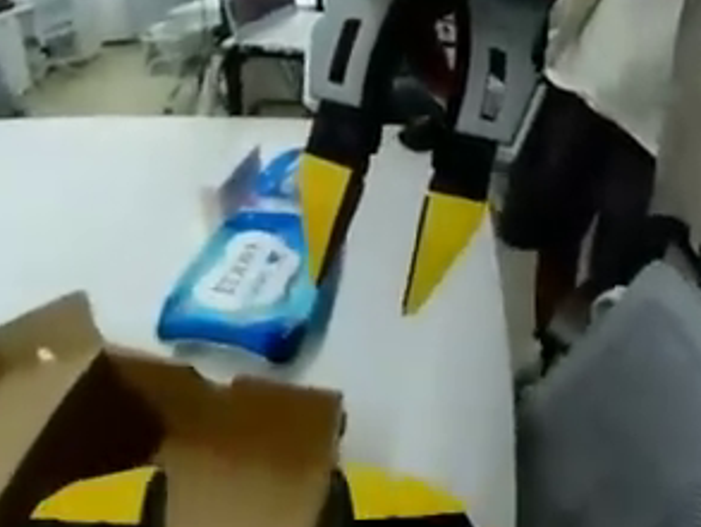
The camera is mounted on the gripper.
Depth estimate for the spot at x=632, y=367, please.
Options: 1312 millimeters | 612 millimeters | 286 millimeters
=> 286 millimeters
Camera distance of the spot at x=194, y=276?
Options: 420 millimeters | 214 millimeters
=> 420 millimeters
From the camera's point of view, which is nearer: the spot at x=185, y=525 or the spot at x=15, y=358?
Options: the spot at x=15, y=358 | the spot at x=185, y=525
=> the spot at x=185, y=525
Which is closer: the spot at x=639, y=305, the spot at x=395, y=355?
Options: the spot at x=639, y=305 | the spot at x=395, y=355
=> the spot at x=639, y=305
